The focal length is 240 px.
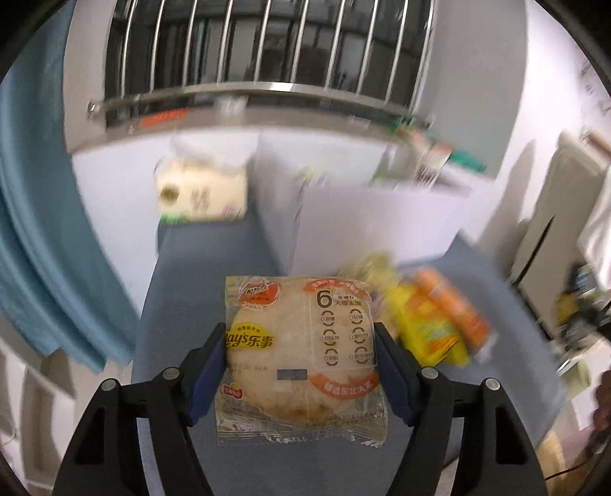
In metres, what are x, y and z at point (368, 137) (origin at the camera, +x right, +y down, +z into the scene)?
(0.148, -0.275, 0.445)

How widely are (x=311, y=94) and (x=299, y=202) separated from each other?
72.5 centimetres

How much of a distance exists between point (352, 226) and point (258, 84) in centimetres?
71.2

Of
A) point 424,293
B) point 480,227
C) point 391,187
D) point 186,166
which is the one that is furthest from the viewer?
point 480,227

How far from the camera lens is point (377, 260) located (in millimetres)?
265

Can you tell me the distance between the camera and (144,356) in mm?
163

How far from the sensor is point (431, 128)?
0.782 m

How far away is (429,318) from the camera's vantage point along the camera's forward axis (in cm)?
21.5

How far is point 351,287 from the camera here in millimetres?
122

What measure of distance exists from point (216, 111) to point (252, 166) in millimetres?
357

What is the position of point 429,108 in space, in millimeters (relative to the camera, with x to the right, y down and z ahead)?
(572, -691, 759)

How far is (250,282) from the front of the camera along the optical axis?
0.132 metres

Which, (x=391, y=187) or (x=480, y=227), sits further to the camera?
(x=480, y=227)

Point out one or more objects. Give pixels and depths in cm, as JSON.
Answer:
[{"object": "pancake packet", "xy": [300, 357], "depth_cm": 9.8}]

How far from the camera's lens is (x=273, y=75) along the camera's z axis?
64.2 centimetres

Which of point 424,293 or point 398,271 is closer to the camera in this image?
point 424,293

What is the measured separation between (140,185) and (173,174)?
0.165 meters

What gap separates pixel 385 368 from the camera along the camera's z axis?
8.8cm
